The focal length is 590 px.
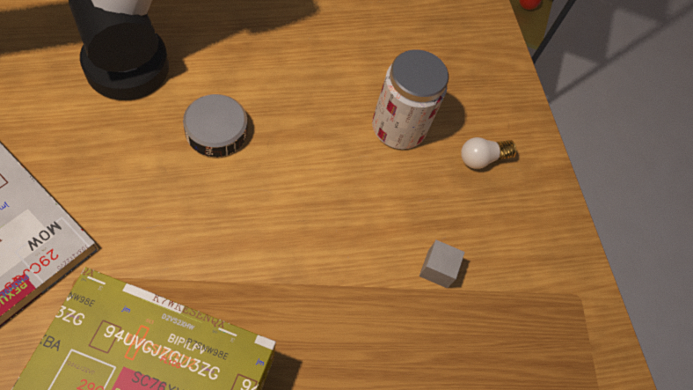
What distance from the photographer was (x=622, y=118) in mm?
2115

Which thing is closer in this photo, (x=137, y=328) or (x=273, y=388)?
(x=137, y=328)

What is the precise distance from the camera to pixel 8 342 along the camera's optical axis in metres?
0.664

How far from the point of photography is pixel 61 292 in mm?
696

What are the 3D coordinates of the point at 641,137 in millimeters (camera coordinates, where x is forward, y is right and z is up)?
(2088, 1034, 200)

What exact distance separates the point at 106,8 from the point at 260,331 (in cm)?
43.2

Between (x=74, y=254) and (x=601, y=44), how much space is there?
2.131 metres

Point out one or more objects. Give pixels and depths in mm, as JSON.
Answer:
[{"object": "can", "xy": [215, 125], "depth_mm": 784}, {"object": "bulb", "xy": [485, 151], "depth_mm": 815}, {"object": "book", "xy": [2, 234], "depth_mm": 694}, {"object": "block", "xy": [441, 264], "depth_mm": 735}]

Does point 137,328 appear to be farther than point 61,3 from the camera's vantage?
No

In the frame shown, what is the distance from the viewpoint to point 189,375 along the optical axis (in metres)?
0.583

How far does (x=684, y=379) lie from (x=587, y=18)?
1353 millimetres

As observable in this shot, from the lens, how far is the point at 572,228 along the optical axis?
0.828m

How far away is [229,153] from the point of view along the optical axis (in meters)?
0.799

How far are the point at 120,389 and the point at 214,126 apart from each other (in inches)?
13.93

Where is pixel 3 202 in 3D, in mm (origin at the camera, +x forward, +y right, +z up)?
(711, -417, -10)

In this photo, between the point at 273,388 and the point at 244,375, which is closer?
the point at 244,375

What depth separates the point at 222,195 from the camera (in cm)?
77.8

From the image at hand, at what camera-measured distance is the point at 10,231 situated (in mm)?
696
